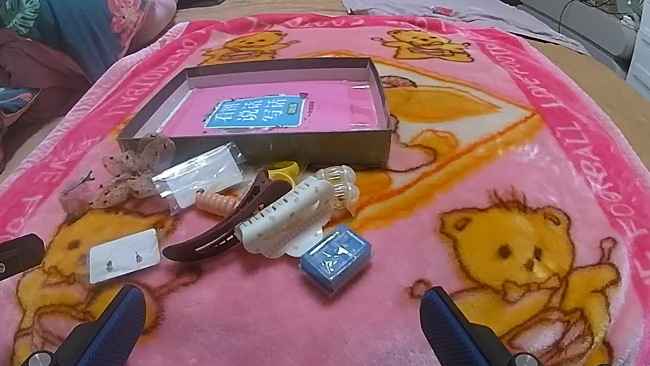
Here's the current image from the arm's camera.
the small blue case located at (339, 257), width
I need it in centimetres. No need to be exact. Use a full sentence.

Side to side, the width of the small blue case located at (339, 257) is about 4 cm.

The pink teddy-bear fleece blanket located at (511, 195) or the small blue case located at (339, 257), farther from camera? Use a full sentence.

Ranking the pink teddy-bear fleece blanket located at (511, 195) and the small blue case located at (339, 257) by depth, the farther comes out as the pink teddy-bear fleece blanket.

